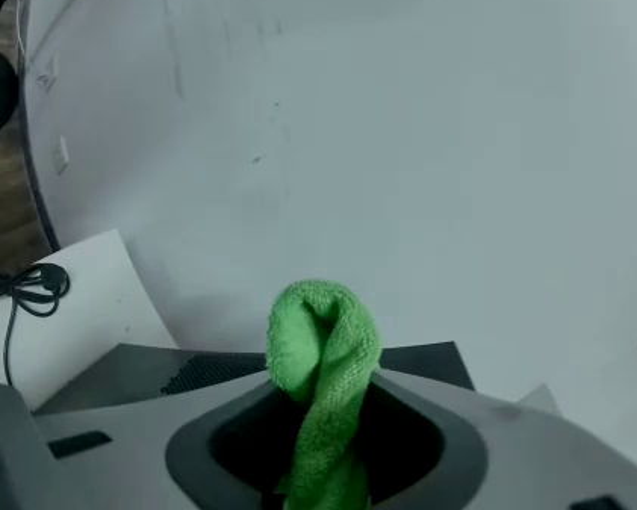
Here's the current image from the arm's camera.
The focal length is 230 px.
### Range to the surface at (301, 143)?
0.344 m.

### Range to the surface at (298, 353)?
0.085 m.

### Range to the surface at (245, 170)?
0.372 m.

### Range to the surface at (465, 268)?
0.379 m.

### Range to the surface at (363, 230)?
0.383 m.

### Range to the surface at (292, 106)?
0.325 m.

